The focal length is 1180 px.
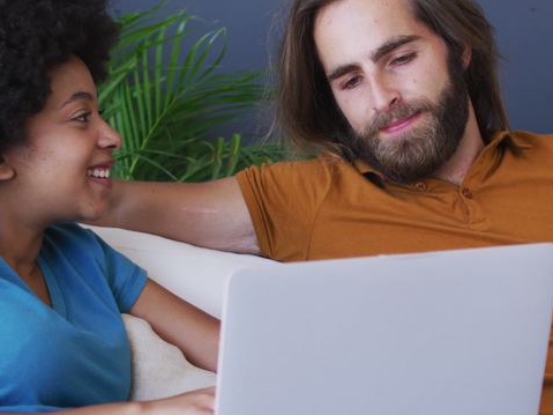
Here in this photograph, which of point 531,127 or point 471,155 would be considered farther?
point 531,127

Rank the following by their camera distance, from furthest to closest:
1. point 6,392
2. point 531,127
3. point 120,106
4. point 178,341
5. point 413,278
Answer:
point 531,127, point 120,106, point 178,341, point 6,392, point 413,278

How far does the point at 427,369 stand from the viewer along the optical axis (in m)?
1.12

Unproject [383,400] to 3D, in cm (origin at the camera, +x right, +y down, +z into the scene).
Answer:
(10, 18, 111)

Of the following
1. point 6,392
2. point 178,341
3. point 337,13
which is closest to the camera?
point 6,392

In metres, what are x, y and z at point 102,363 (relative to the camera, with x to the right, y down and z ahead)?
(-0.21, 0.19, 1.47)

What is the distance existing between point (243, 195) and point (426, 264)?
33.4 inches

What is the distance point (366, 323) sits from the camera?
1073mm

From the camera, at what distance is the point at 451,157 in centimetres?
197

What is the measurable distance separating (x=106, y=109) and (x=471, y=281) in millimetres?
1466

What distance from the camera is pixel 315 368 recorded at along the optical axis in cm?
106

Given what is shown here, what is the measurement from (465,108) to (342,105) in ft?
0.70

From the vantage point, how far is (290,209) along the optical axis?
1904mm

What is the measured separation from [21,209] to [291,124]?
0.76m

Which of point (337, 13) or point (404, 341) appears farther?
point (337, 13)

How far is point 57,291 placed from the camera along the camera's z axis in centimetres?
150

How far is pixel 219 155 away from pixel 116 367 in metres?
1.04

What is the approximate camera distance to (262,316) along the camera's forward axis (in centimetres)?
102

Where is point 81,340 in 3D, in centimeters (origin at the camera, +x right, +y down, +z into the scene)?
(-23, 16, 141)

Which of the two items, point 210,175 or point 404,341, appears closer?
point 404,341

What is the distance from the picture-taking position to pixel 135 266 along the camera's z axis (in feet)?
5.45

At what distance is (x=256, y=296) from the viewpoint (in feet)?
3.33

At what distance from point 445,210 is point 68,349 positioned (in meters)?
0.73
